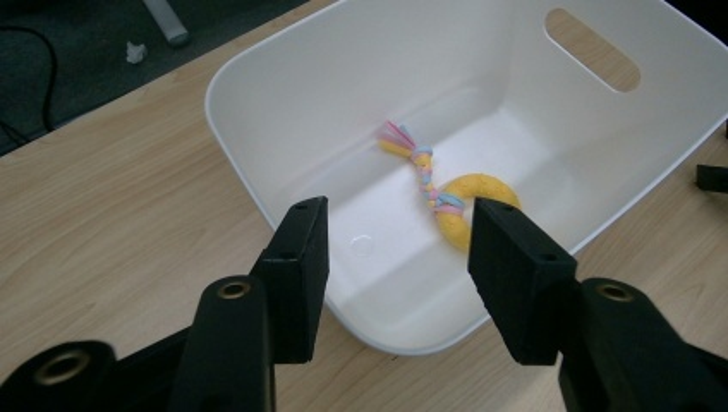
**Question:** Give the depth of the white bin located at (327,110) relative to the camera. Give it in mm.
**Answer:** I'd say 282 mm.

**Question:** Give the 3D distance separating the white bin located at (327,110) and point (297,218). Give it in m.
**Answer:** It comes to 0.205 m.

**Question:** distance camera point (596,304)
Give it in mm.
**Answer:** 64 mm or so.

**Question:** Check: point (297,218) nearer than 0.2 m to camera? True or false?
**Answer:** True

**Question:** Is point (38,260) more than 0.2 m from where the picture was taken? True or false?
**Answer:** True

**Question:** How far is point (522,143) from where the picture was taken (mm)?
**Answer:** 347 mm from the camera.

